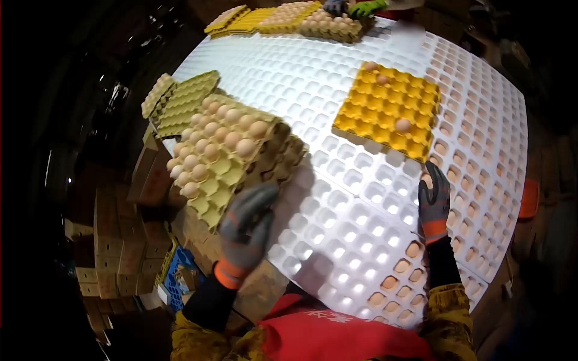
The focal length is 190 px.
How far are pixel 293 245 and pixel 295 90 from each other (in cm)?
54.2

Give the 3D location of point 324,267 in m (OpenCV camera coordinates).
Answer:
(0.044, 0.222, 0.464)

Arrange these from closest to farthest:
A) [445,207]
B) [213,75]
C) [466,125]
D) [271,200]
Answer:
[271,200], [445,207], [466,125], [213,75]

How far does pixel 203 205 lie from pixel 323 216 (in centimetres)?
33.3

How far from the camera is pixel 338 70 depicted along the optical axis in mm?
603

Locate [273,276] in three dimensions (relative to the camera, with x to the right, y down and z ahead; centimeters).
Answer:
(-30.6, 81.0, 148.6)

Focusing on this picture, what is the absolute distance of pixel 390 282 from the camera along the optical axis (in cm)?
43.1

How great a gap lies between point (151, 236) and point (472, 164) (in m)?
2.716

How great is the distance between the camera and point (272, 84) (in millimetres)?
677

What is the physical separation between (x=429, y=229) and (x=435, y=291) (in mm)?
143

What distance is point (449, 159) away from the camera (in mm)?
424

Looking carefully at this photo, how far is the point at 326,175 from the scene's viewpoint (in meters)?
0.520

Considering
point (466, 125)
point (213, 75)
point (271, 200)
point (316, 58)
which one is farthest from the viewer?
point (316, 58)

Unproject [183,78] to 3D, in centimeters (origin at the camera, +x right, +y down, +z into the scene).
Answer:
(-98.9, -84.2, 103.9)

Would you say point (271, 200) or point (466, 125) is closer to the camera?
point (271, 200)

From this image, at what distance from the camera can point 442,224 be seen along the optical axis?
0.312 metres

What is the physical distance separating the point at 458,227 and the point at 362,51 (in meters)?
0.736

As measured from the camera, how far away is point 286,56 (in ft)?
2.306

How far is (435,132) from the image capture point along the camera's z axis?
447 millimetres

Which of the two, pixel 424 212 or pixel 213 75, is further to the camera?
pixel 213 75

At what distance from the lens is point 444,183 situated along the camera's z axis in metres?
0.319

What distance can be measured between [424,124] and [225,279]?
23.95 inches

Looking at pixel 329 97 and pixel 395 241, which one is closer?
pixel 395 241
